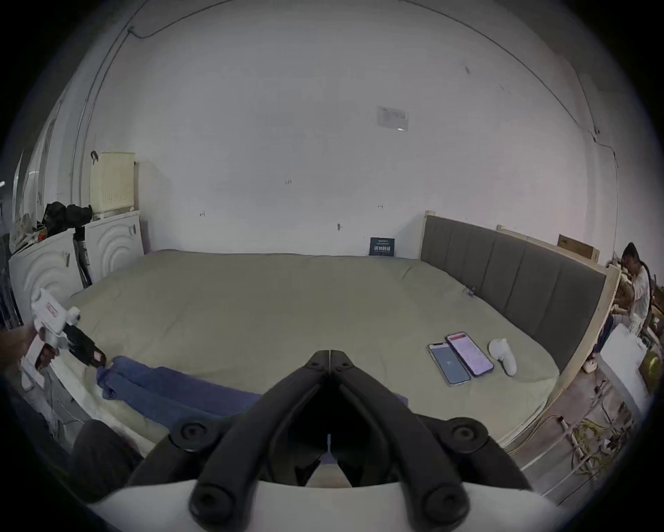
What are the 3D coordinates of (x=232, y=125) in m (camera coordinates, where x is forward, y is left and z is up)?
(0.997, 0.672, 0.953)

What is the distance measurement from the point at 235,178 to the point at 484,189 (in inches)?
75.33

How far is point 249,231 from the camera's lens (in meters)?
1.252

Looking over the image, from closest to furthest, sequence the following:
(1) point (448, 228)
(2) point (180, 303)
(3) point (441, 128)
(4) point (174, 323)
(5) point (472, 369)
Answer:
(5) point (472, 369)
(4) point (174, 323)
(2) point (180, 303)
(1) point (448, 228)
(3) point (441, 128)

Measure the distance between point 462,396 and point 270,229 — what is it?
1.293m

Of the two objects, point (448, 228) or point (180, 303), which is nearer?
point (180, 303)

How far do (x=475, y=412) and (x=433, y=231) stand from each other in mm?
1065

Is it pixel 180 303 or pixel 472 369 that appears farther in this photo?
pixel 180 303

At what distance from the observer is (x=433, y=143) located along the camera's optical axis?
111.8 centimetres

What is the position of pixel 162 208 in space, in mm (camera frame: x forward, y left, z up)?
(1133, 1343, 458)

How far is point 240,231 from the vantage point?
1.246 meters

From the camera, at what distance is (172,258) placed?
1.017m

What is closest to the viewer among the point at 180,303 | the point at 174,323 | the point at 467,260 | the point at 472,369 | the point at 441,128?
the point at 472,369

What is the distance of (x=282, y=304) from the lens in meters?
0.651

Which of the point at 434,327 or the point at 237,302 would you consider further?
the point at 237,302

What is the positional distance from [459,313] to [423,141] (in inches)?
46.82

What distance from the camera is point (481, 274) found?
2.190 ft

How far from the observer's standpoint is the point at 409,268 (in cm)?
104.2

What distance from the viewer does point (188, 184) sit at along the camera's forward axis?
1100mm

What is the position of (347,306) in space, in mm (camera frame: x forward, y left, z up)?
(664, -53, -137)

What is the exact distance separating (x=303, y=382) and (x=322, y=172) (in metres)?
1.269

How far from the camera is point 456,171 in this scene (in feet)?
3.905

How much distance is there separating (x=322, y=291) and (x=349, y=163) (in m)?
0.869
